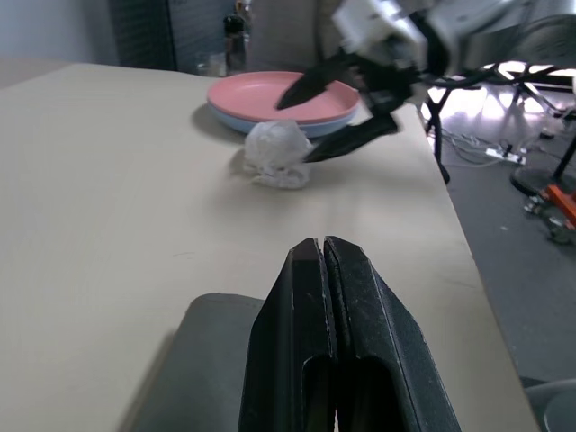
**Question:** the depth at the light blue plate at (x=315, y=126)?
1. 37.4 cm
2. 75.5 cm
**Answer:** 1.

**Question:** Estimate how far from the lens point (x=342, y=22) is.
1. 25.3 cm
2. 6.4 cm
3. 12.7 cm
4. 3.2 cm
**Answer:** 1.

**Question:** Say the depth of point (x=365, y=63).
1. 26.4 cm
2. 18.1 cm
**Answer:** 1.

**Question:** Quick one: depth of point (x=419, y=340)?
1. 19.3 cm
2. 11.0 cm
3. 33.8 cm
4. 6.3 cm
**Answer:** 4.

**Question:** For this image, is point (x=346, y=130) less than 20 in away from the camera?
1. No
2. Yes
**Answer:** 2.

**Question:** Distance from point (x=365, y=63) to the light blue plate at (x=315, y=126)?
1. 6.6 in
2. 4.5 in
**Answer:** 2.

